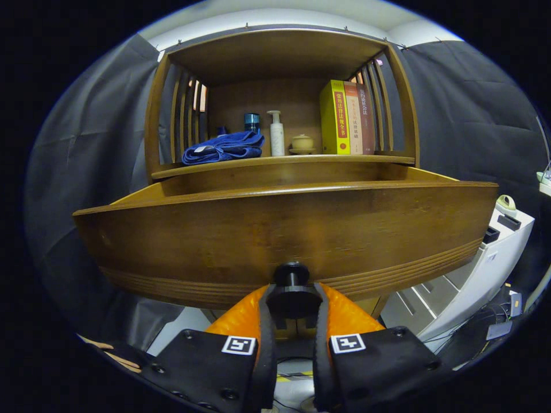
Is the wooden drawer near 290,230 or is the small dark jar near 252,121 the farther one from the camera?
small dark jar

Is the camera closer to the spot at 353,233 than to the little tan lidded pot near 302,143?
Yes.

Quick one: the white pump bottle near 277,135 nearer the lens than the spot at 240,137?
No.

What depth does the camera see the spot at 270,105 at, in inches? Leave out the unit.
23.9

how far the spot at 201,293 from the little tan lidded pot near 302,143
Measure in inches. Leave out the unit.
21.8

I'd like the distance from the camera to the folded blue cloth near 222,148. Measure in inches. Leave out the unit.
15.9

